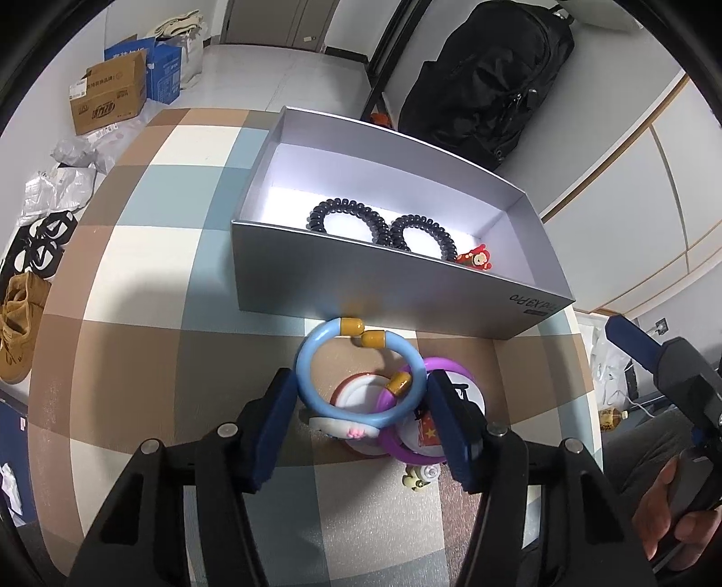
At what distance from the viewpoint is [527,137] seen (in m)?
0.383

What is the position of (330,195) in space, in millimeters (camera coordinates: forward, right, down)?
(181, -20, -77)

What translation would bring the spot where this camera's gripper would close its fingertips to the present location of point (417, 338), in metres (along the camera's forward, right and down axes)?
(0.027, 0.033, -0.017)

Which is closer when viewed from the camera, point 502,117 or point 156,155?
point 156,155

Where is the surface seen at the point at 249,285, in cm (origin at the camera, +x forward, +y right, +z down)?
(11.0, -4.6, -0.9)

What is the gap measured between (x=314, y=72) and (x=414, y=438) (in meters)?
1.918

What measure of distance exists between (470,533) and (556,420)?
0.117m

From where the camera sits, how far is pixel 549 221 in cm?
40.0

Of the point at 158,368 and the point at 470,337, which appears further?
the point at 470,337

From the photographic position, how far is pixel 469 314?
0.141 meters

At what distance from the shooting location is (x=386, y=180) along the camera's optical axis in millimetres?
172

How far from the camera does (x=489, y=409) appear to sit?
0.153m

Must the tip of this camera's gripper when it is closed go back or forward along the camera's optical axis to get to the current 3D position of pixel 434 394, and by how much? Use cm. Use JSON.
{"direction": "back", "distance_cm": 2.7}

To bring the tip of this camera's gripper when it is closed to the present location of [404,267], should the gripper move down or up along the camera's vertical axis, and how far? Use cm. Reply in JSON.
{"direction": "up", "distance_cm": 5.0}

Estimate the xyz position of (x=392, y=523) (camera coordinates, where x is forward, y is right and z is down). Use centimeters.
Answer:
(10.6, 1.6, 10.5)

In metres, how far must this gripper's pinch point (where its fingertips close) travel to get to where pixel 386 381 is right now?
0.014

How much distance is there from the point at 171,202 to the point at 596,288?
1.054 m

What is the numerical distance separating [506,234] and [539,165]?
0.331m

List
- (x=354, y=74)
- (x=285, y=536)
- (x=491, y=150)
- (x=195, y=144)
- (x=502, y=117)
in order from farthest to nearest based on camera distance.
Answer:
(x=354, y=74)
(x=491, y=150)
(x=502, y=117)
(x=195, y=144)
(x=285, y=536)

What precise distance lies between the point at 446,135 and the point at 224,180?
0.419 meters

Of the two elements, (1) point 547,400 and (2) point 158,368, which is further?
(1) point 547,400

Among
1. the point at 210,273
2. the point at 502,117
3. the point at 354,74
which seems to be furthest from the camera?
the point at 354,74

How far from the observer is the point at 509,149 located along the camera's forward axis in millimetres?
399

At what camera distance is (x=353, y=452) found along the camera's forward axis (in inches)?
4.65

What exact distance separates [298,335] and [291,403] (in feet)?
0.131

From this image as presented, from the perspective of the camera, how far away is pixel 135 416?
0.088 meters

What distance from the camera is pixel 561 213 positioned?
378 mm
